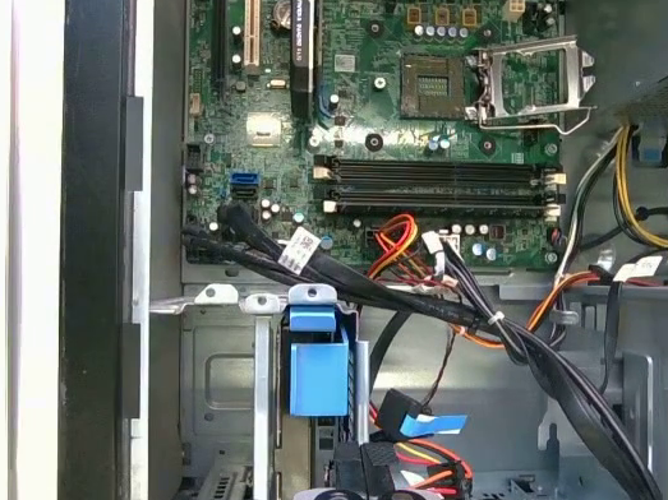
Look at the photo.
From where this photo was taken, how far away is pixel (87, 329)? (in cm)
~16.0 centimetres
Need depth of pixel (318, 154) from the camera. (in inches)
~12.9 inches
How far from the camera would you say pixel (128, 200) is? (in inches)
~6.6 inches
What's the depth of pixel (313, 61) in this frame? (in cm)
~26.2 centimetres
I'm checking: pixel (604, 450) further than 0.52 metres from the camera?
Nope
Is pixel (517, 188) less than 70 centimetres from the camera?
Yep
